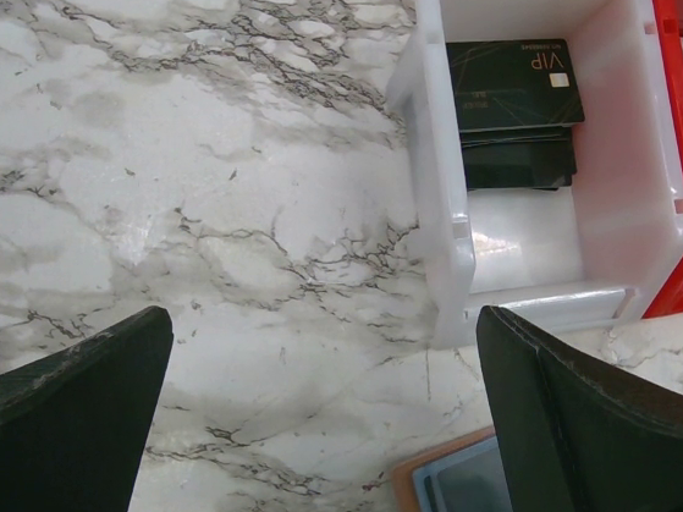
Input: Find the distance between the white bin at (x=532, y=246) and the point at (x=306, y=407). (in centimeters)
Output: approximately 16.2 centimeters
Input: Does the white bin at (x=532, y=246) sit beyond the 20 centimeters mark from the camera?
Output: yes
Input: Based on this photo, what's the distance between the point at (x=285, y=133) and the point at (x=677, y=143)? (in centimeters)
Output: approximately 20.2 centimeters
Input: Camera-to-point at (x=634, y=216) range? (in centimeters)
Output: approximately 26.9 centimeters
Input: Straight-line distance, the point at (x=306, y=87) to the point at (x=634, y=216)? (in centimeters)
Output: approximately 19.3 centimeters
